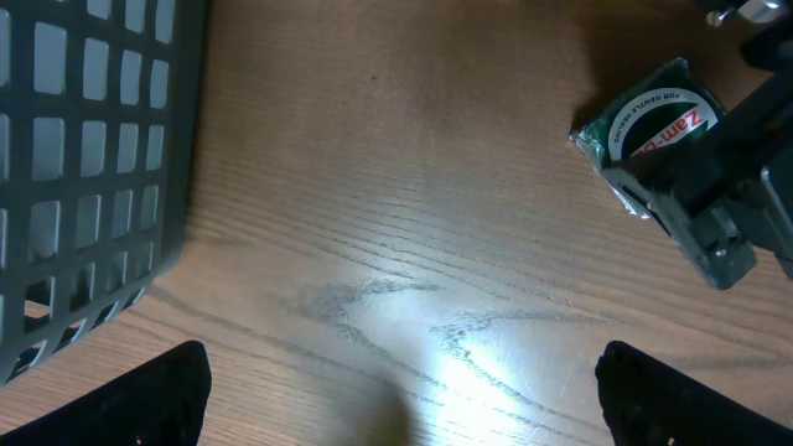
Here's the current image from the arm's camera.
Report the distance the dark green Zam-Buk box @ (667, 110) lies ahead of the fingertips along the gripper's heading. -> Roughly 14.8 centimeters
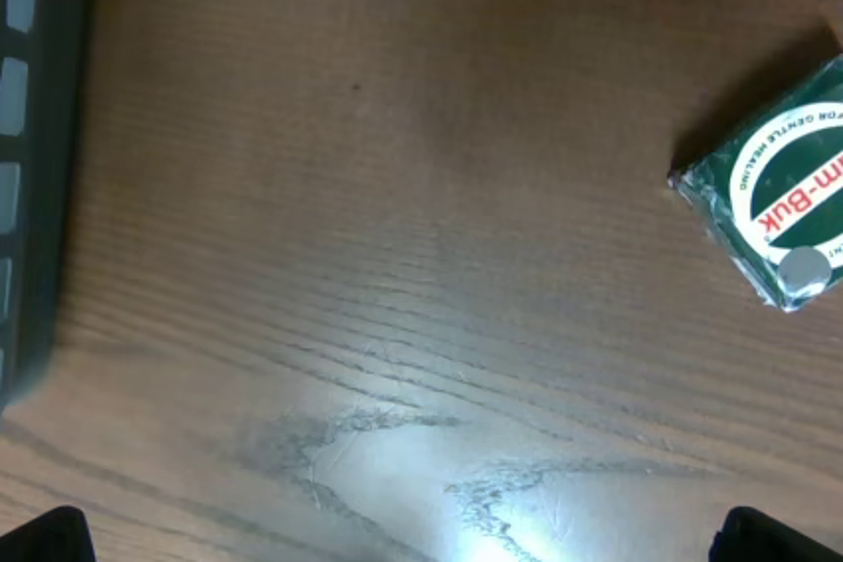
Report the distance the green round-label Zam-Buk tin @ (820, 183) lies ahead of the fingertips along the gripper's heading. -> Roughly 14.3 centimeters
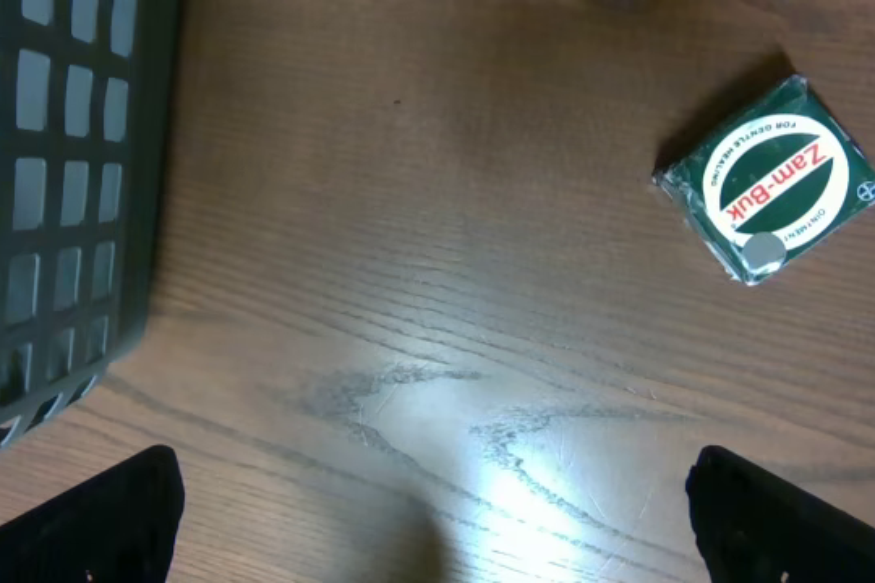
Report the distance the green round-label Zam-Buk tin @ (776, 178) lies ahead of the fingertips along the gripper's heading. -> Roughly 14.3 centimeters
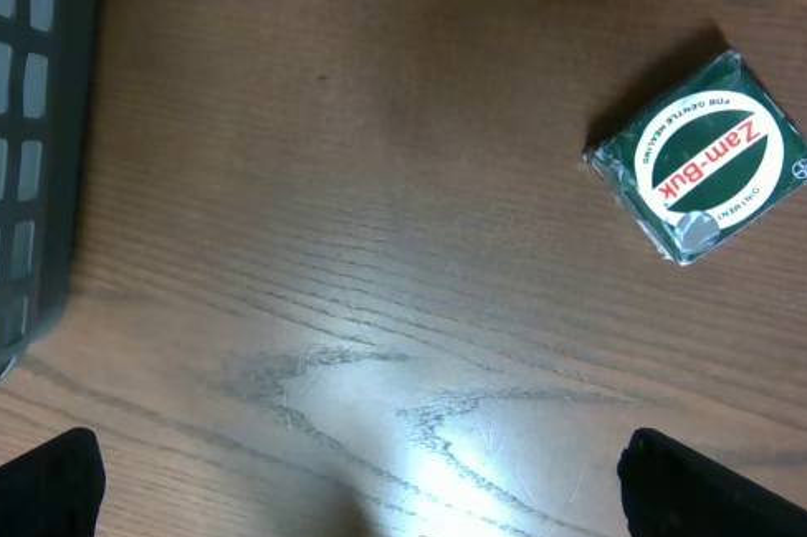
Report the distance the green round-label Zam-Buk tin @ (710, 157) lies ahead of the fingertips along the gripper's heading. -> Roughly 14.3 centimeters
